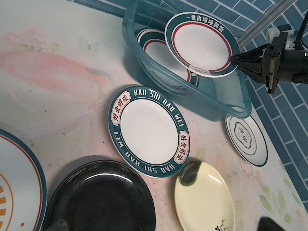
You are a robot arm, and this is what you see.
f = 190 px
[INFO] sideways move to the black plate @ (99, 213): 85 millimetres to the left
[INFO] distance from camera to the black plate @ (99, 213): 269 millimetres
